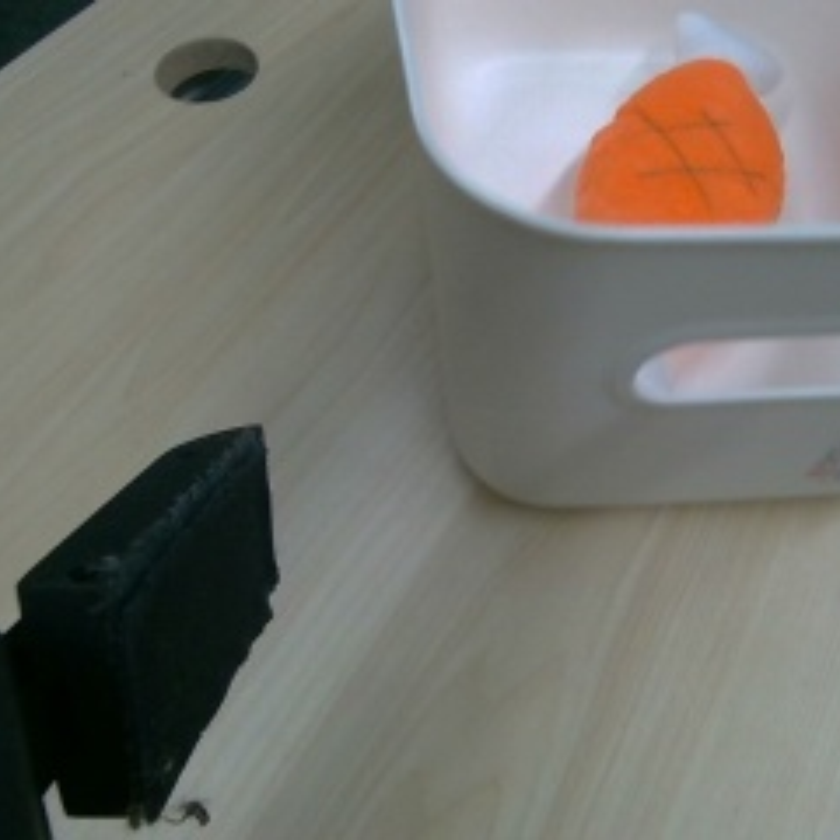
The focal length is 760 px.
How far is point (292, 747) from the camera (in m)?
0.228
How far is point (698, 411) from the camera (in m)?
0.205
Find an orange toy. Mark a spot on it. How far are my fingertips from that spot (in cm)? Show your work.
Where the fingertips would meet: at (569, 463), depth ≈ 11.2 cm
Orange toy: at (684, 166), depth ≈ 27.3 cm
Ahead = object depth - fingertip depth = 27.3 - 11.2 = 16.1 cm
Right of the fingertips ≈ 5.7 cm
Down from the fingertips ≈ -9.8 cm
Distance = sqrt(ahead^2 + right^2 + down^2) = sqrt(16.1^2 + 5.7^2 + (-9.8)^2) = 19.7 cm
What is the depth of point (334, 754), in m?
0.227
